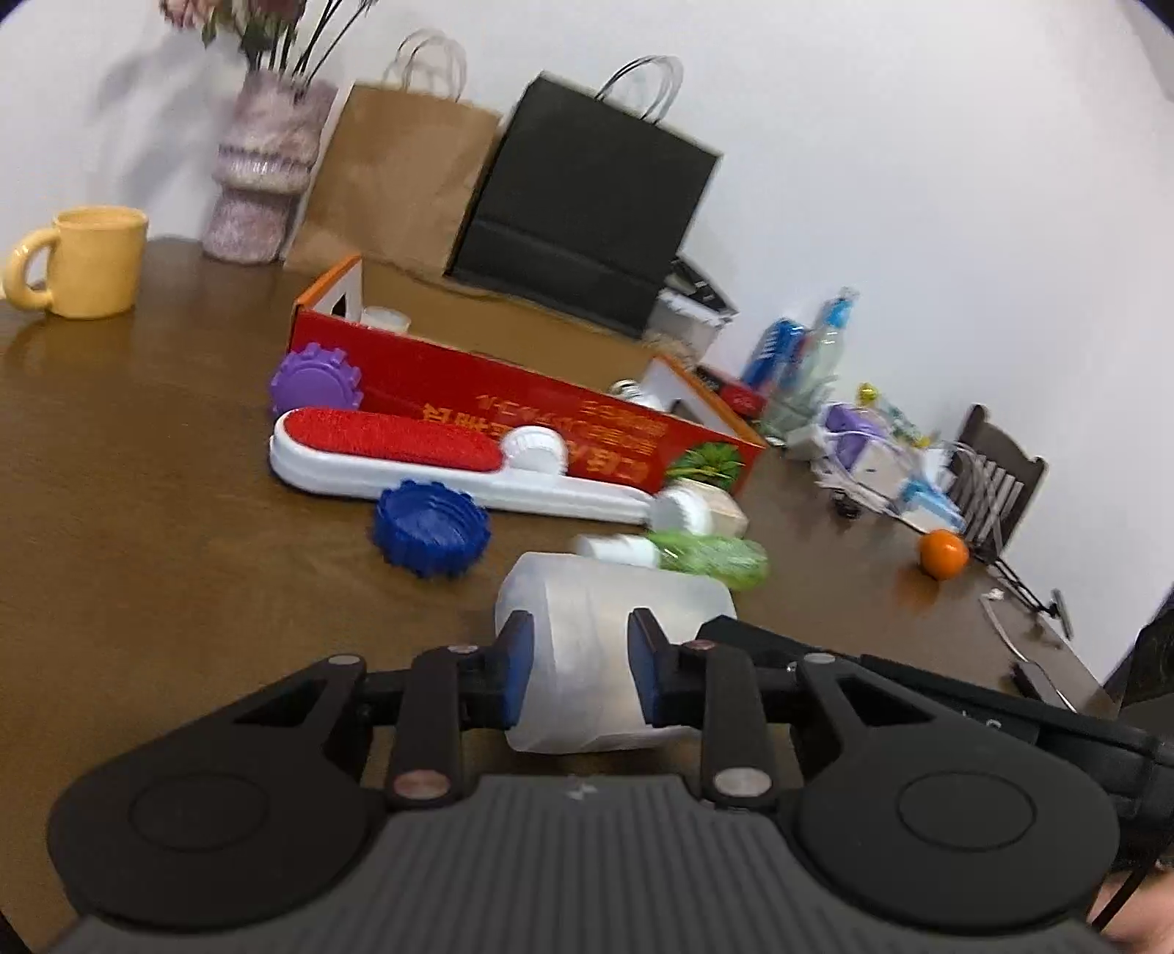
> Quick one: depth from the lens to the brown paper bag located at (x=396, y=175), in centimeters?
56.2 cm.
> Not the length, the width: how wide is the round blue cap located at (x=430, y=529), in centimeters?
5.3 cm.
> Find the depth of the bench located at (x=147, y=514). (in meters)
0.186 m.
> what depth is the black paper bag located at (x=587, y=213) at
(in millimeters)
598 mm.
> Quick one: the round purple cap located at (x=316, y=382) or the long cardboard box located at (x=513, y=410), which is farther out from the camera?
The long cardboard box.
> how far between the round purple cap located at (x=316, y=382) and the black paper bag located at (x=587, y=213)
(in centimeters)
45.4 cm.
